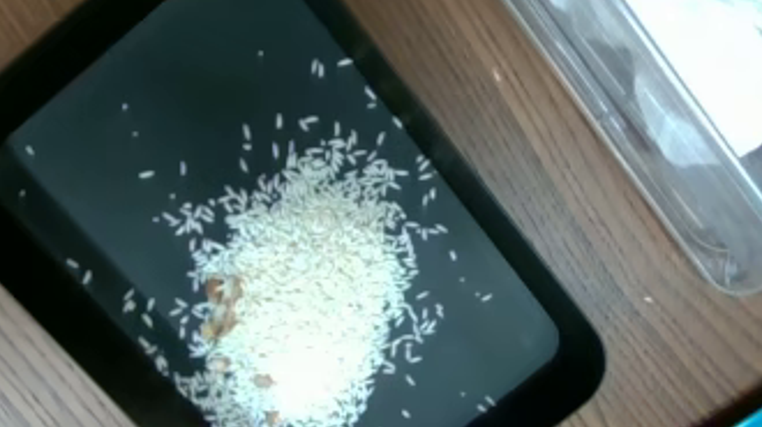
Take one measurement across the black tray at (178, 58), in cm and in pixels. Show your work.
Physical span ≈ 20.7 cm
Opposite edges: (109, 394), (430, 119)
Span in pixels = √((430 - 109)² + (394 - 119)²) = 423 px
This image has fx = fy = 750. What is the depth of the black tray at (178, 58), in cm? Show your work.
Distance from the camera = focal length × physical span / span in pixels = 750 × 20.7 / 423 = 36.7 cm
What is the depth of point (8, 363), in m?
0.36
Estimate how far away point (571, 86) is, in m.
0.36
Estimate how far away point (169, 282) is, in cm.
36.2
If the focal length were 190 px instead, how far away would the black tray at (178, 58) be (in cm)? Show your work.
Distance from the camera = focal length × physical span / span in pixels = 190 × 20.7 / 423 = 9.3 cm
